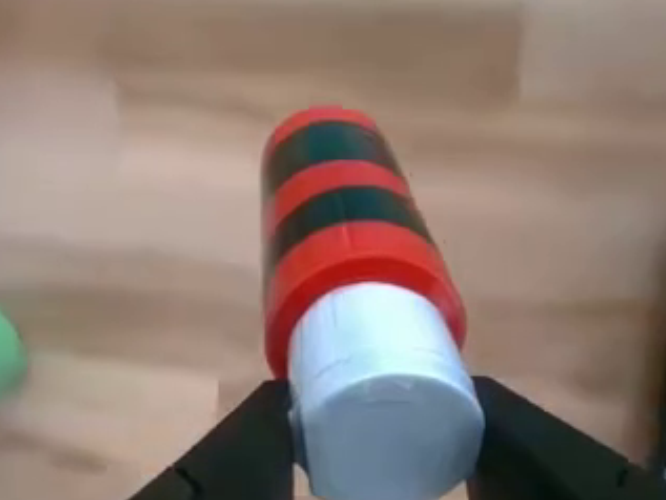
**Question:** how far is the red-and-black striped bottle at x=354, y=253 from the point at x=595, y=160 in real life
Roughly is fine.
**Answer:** 0.19 metres

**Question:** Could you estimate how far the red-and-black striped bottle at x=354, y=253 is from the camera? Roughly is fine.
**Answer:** 0.10 metres

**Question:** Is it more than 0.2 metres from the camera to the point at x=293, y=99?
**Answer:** Yes

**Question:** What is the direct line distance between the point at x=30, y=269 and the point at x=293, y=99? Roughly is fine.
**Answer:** 0.15 metres

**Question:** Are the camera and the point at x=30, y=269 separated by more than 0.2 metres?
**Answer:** Yes

